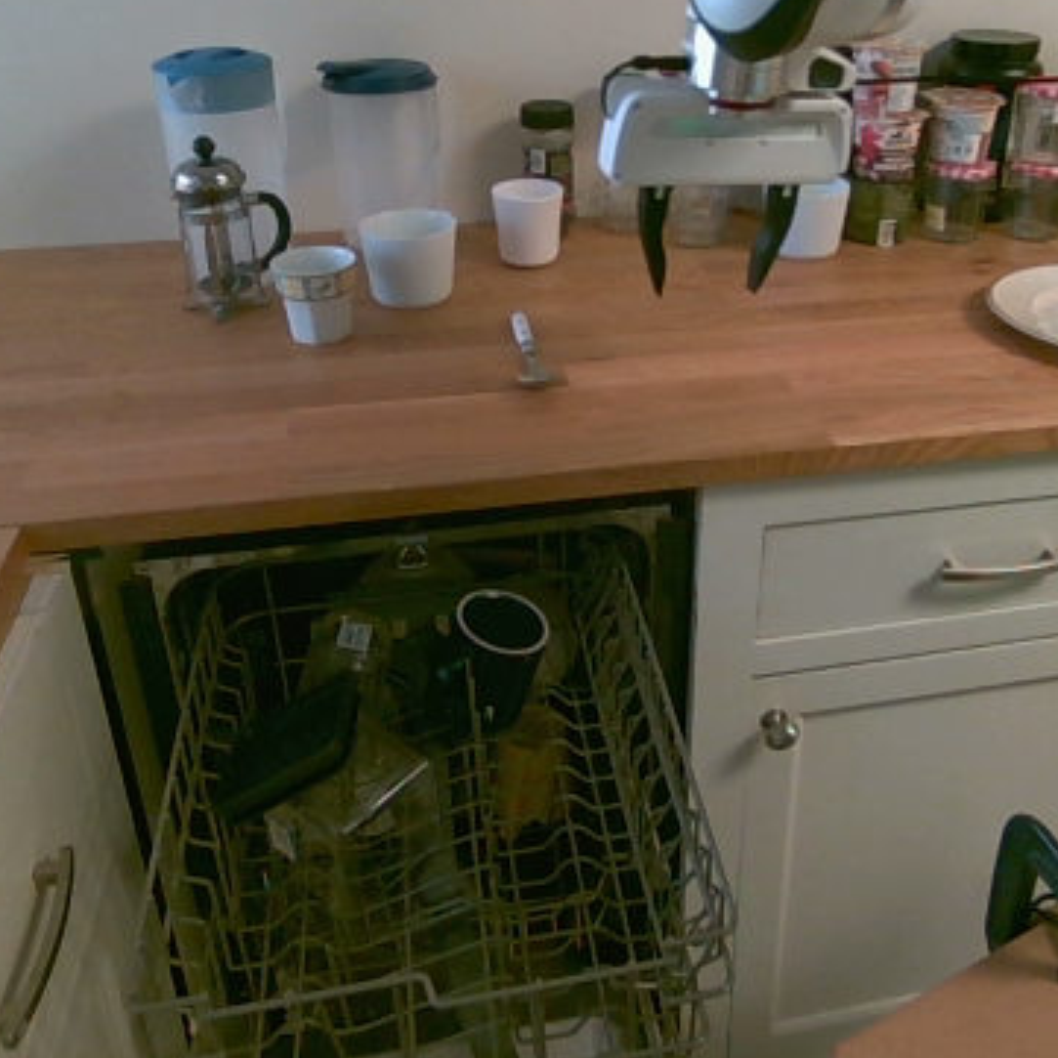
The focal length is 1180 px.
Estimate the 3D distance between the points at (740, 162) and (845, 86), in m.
0.096
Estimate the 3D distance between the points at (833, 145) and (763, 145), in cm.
6.0
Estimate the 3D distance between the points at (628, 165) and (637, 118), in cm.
3.6
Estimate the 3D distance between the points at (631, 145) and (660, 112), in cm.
3.2
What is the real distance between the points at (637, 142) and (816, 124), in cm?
14.6
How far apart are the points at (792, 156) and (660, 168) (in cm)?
10.8
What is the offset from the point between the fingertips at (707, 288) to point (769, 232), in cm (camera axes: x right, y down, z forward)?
4.8, -4.4, -2.2
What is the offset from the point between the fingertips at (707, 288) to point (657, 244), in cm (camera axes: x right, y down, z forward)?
-4.4, -3.2, -4.4
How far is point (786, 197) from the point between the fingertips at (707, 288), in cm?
9.9
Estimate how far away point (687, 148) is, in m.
0.891
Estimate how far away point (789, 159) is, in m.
0.919
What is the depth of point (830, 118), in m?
0.910
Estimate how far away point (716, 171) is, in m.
0.907
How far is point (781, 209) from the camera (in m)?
0.946
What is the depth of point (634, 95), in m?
0.861
